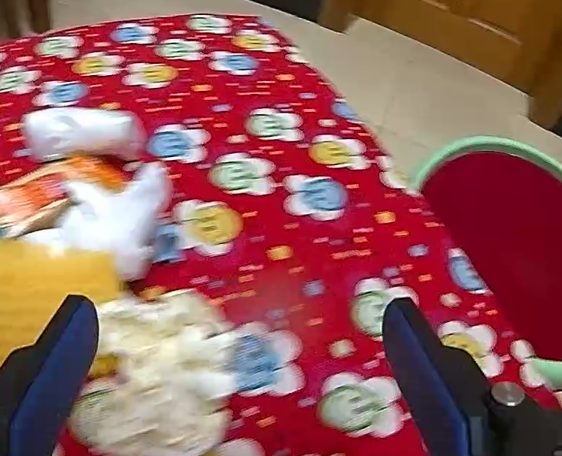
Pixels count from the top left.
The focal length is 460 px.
Measured from the camera, the spot at column 533, row 6 is 140.2 centimeters away.
The scene depth at the spot at column 278, row 221 is 26.9 centimeters.
The depth of the spot at column 384, row 84 is 146.7 centimeters.
